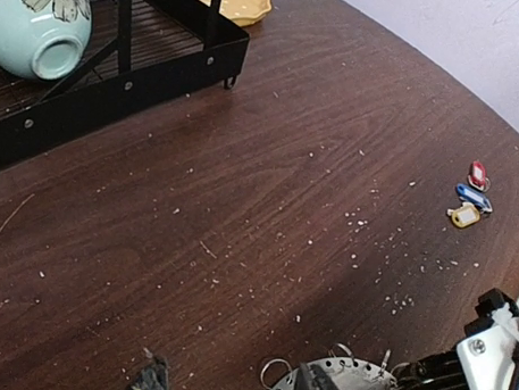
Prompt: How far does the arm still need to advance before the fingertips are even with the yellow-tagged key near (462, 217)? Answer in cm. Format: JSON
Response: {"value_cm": 26.9}

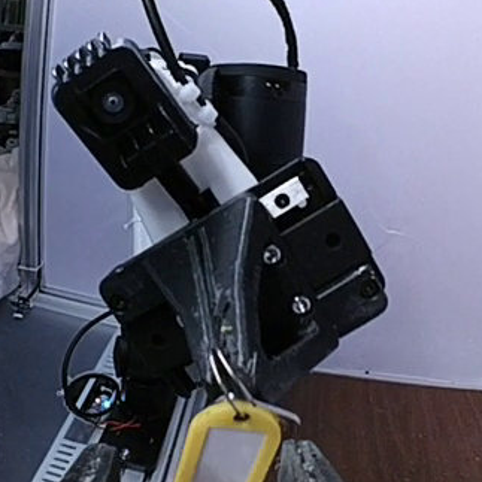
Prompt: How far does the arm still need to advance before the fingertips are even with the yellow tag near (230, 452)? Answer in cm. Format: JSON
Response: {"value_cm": 1.1}

